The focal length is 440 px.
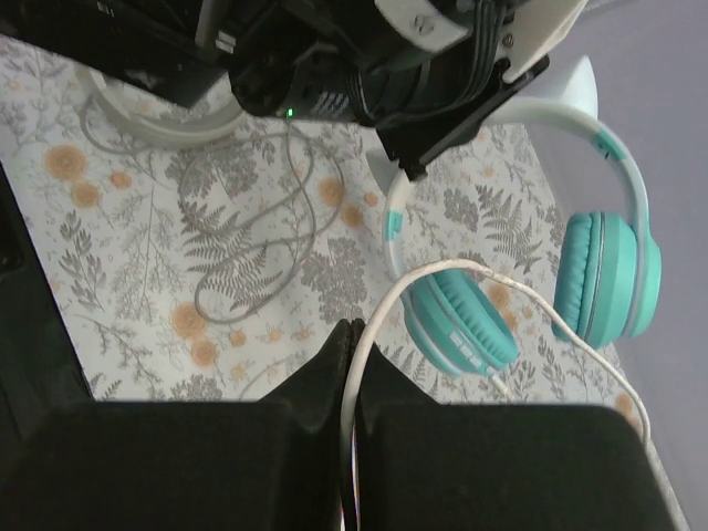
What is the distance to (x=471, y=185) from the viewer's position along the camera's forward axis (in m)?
0.657

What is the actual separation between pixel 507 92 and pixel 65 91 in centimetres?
48.7

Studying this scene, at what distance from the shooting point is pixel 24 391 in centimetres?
42.5

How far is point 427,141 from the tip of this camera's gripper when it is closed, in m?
0.142

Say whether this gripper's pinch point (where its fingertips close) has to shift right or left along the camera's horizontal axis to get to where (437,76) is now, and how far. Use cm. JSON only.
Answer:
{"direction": "right", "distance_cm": 4.0}

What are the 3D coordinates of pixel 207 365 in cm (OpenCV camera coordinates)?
(-16.5, 10.7, 48.8)

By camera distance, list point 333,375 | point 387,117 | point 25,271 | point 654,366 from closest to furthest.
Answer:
point 333,375 → point 387,117 → point 25,271 → point 654,366

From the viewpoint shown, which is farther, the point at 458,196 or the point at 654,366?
the point at 654,366

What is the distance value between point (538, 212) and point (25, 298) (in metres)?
0.691

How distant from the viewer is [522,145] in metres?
0.707

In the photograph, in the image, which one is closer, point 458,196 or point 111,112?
point 111,112

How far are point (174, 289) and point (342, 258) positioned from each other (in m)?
0.206

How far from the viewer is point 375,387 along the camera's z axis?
0.086 metres

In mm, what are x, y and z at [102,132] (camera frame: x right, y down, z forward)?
(-284, -156, 485)

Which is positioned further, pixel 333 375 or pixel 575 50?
pixel 575 50

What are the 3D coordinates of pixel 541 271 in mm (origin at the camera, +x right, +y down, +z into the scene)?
(293, 2, 680)

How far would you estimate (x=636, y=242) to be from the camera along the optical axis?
0.856 feet

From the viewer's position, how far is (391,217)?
12.99 inches

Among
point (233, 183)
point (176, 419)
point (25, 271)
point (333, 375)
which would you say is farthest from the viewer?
point (233, 183)

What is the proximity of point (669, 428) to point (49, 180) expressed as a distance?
94.6 cm

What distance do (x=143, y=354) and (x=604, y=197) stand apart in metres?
0.685

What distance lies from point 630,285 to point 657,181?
0.459 m

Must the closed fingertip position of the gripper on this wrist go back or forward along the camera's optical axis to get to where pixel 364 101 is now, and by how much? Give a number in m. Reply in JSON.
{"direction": "forward", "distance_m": 0.035}

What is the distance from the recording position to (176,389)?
473mm

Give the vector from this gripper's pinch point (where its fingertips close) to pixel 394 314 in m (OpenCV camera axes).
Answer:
(0.054, 0.040, 0.430)

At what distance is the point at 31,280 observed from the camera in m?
0.441

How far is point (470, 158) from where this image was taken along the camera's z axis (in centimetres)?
66.4
